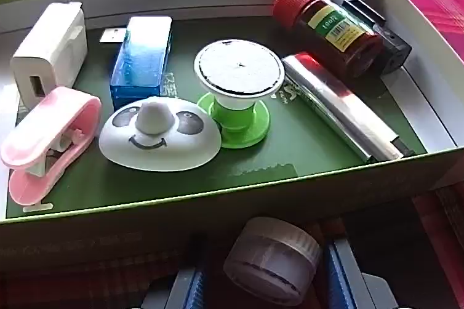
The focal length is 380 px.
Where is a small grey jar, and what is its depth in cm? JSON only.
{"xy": [271, 271], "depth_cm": 10.5}
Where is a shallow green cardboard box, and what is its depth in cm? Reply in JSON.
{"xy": [143, 228], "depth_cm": 10.6}
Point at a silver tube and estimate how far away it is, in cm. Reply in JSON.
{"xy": [341, 111], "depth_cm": 16.8}
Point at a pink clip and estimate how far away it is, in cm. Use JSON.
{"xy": [48, 141], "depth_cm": 11.4}
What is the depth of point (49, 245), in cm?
9.9
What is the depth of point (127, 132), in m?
0.127
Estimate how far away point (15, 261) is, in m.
0.101
